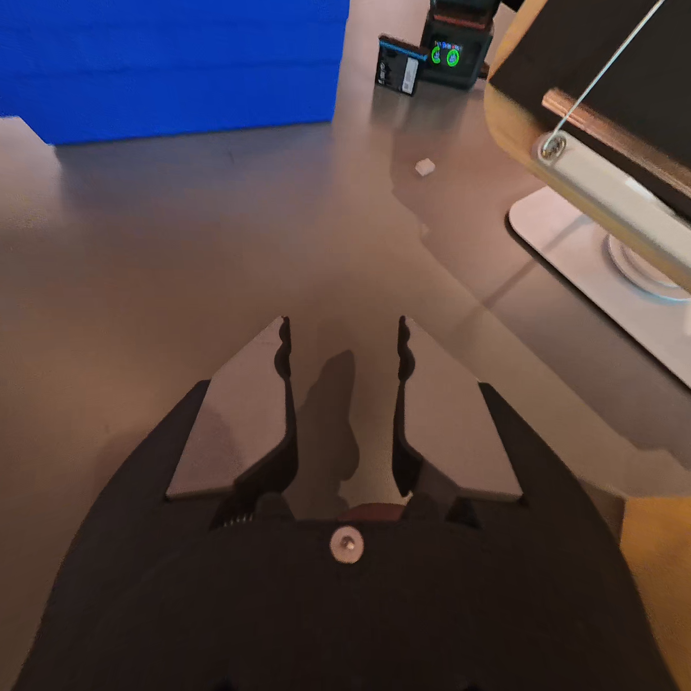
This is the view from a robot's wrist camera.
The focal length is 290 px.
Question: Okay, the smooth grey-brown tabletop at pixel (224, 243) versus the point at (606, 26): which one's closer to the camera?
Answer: The point at (606, 26).

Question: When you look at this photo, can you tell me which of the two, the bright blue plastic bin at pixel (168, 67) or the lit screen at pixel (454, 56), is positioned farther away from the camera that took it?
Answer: The lit screen.

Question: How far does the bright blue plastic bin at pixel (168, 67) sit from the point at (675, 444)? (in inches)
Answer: 18.2 inches.

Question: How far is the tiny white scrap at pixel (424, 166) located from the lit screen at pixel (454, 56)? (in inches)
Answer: 6.5 inches.

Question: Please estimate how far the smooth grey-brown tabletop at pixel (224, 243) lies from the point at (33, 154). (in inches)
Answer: 7.8 inches.

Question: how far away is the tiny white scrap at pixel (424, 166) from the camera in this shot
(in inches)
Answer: 11.1 inches.

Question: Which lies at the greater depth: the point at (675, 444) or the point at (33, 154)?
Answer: The point at (33, 154).

